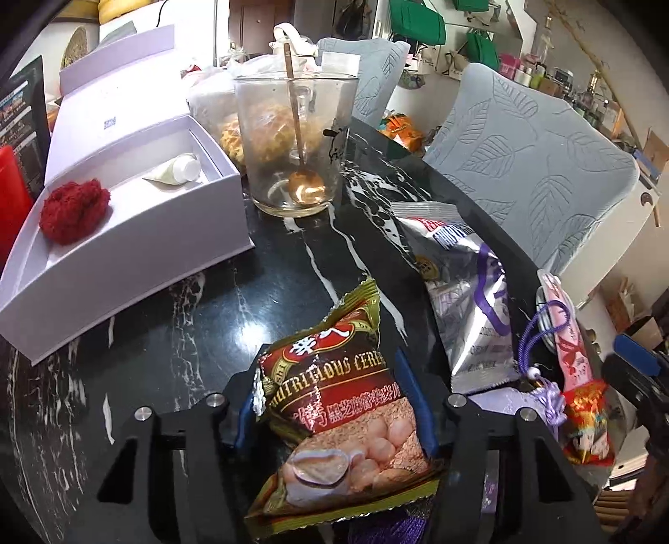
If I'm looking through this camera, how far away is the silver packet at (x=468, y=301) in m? 0.123 m
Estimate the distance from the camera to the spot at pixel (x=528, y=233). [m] 0.360 m
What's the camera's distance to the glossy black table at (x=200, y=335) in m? 0.130 m
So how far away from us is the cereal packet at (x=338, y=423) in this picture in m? 0.067 m
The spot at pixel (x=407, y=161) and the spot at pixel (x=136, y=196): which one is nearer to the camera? the spot at pixel (x=136, y=196)
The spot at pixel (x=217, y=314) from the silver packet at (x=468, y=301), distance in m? 0.141 m
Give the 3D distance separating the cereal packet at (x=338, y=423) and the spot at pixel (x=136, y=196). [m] 0.287 m
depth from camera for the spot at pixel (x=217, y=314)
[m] 0.140 m
